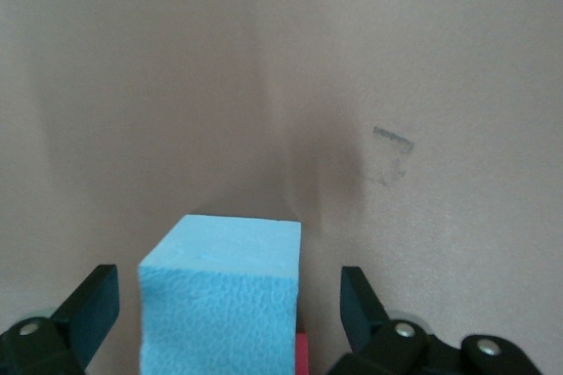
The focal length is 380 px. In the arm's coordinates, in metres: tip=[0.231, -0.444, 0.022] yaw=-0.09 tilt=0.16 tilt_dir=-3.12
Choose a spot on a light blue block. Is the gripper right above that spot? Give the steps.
Light blue block: at (218, 281)
Spot straight below the gripper: (229, 287)
Gap right in the picture ~ 0.003 m
Gap up in the picture ~ 0.017 m
Picture right, in the arm's axes = (cos(yaw), sin(yaw)) = (cos(-0.09), sin(-0.09)) = (0.996, -0.090)
Picture up, in the arm's axes = (-sin(yaw), cos(yaw)) = (0.090, 0.996)
Move = gap right * picture right + gap up * picture up = 0.003 * (0.996, -0.090) + 0.017 * (0.090, 0.996) = (0.005, 0.017) m
Target = tip + move = (0.231, -0.444) + (0.005, 0.017) = (0.236, -0.427) m
Length of the move = sqrt(0.005**2 + 0.017**2) = 0.018 m
Lined up (within 0.02 m)? 0.018 < 0.02, so yes
